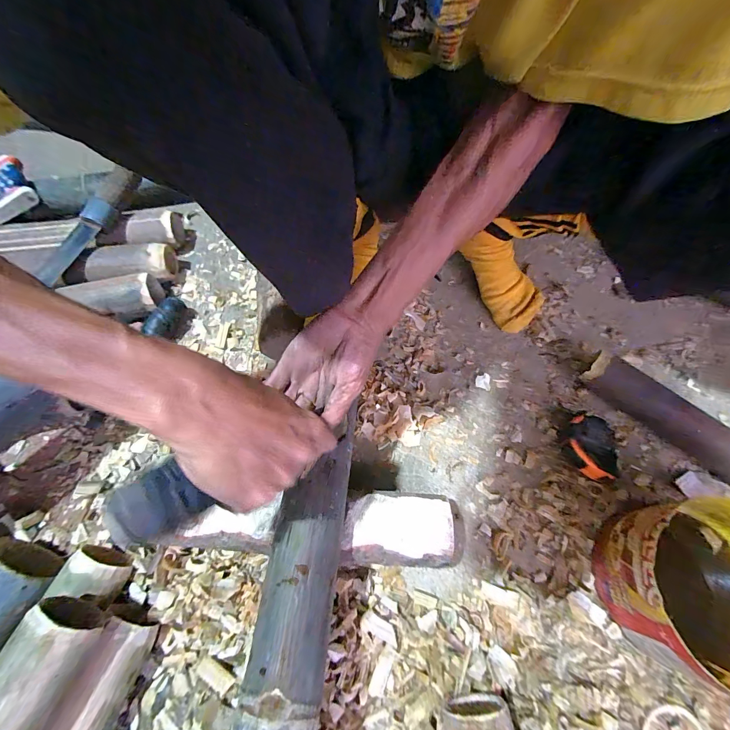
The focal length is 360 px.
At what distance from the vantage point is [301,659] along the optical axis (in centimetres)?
25.6

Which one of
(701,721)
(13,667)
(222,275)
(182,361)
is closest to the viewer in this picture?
(182,361)

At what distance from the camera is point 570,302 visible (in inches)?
21.59

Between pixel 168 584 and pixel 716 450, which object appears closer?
pixel 168 584

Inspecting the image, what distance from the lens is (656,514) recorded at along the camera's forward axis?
33.2 cm

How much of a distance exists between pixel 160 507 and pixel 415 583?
0.954ft

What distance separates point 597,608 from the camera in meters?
0.354

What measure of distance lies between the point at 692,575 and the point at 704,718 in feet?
0.571

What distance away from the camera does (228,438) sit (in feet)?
0.681

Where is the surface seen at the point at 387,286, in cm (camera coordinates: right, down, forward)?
(2.0, -6.9, 31.1)

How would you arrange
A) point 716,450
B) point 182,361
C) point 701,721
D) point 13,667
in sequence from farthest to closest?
point 716,450, point 701,721, point 13,667, point 182,361

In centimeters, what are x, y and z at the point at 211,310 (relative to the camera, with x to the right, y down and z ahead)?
(-23.5, -8.3, 54.4)

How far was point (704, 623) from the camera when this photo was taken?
40.2cm

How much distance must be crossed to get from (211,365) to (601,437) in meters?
0.428

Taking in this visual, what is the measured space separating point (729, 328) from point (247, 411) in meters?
0.688

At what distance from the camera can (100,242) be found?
52.2cm

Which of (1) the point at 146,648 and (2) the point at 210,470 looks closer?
(2) the point at 210,470

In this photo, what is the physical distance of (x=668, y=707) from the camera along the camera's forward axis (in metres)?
0.313

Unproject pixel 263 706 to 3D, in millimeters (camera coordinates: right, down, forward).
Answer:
(-68, 230, 240)

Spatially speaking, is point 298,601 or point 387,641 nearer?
point 298,601

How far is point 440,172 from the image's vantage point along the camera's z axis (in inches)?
11.77

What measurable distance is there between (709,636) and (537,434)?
0.896 ft

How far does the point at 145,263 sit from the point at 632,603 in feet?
2.282
